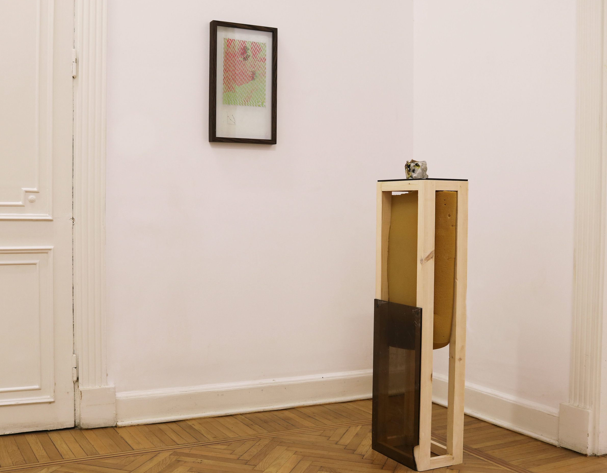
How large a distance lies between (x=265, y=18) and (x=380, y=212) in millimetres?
1169

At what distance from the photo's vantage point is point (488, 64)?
2.50 metres

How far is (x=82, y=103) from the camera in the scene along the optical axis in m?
2.29

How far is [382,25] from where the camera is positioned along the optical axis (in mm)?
2832

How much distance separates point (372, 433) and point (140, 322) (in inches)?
42.9

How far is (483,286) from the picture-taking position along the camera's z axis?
2516mm

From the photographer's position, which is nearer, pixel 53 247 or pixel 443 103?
pixel 53 247

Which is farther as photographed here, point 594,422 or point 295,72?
point 295,72

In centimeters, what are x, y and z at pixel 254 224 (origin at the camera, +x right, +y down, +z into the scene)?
(-23, -6, 258)

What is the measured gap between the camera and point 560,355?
2.17m

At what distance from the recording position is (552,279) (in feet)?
7.24

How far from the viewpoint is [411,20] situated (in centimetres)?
291

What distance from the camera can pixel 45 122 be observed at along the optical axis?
2250 millimetres

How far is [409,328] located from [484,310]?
2.38 ft

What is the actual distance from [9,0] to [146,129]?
0.71 m

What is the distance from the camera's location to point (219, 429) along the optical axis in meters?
2.31

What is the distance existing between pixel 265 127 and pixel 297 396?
1.30 meters

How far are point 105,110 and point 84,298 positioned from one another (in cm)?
80

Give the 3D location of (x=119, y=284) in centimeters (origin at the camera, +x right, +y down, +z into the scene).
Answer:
(-80, 21, 236)

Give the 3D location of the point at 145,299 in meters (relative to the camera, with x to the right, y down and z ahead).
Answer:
(-0.69, 0.28, 2.40)
